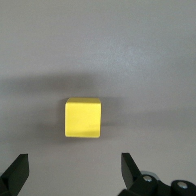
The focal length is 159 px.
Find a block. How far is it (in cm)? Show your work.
Location: (82, 118)
Opposite edges: (65, 117), (101, 117)
Size in the image = 101 - 65 = 36 px
Real size ≈ 5.0 cm
Distance from the camera = focal length · real size / size in the image = 159 · 5.0 / 36 = 22.1 cm
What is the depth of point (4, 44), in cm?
25.3
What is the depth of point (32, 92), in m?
0.26
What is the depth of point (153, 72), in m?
0.26
